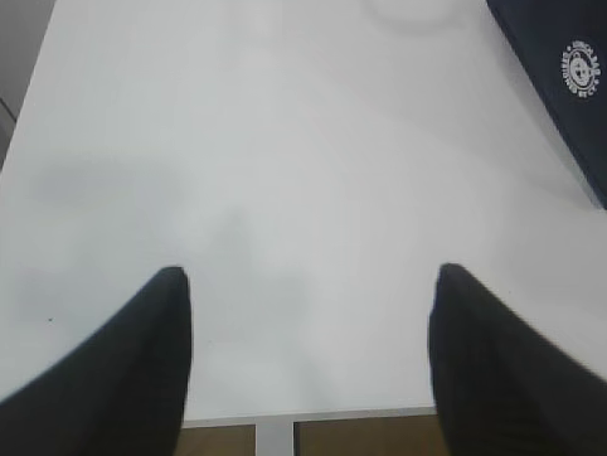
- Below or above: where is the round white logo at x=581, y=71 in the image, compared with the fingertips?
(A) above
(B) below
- A
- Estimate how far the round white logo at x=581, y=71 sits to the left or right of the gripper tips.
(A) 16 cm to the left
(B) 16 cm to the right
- B
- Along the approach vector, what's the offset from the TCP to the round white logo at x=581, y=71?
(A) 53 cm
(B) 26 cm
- B
